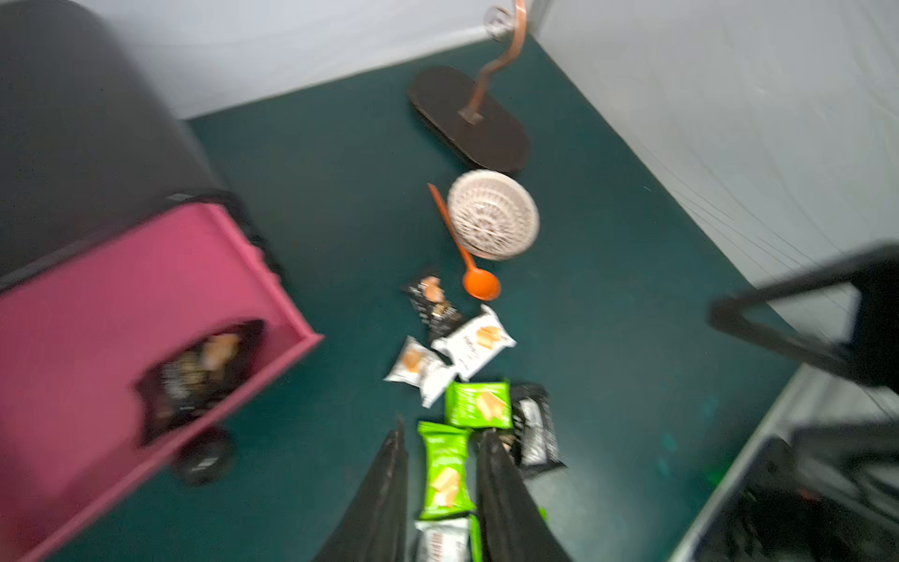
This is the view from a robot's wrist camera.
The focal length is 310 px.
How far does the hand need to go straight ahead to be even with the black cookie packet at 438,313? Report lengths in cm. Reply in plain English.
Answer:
The approach-axis offset between the TCP and the black cookie packet at 438,313 is 25.3 cm.
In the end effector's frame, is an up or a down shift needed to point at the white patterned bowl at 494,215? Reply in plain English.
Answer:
To aim directly at the white patterned bowl at 494,215, the end effector must shift, in its own frame, down.
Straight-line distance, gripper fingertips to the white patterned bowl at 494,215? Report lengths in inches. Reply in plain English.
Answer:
Measured from the fingertips, the white patterned bowl at 494,215 is 13.8 in away.
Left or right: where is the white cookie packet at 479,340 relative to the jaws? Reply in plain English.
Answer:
To reach the white cookie packet at 479,340, the hand has to go right.
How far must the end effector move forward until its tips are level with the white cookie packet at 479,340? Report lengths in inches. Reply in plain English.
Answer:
In the gripper's forward direction, the gap from the tips to the white cookie packet at 479,340 measures 9.2 in.
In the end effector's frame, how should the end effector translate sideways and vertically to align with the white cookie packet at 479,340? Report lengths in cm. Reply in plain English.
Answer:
The sideways and vertical offset from the gripper's axis to the white cookie packet at 479,340 is 3.9 cm to the right and 14.4 cm down.
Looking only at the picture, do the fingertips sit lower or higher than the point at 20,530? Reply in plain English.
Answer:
The fingertips are higher in the picture.
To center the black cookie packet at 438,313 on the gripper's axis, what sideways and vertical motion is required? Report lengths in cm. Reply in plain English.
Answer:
In gripper coordinates, pointing the fingers straight at the black cookie packet at 438,313 calls for a shift of 0.9 cm to the left and 12.1 cm down.
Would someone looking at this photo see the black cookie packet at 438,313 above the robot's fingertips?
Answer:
Yes.
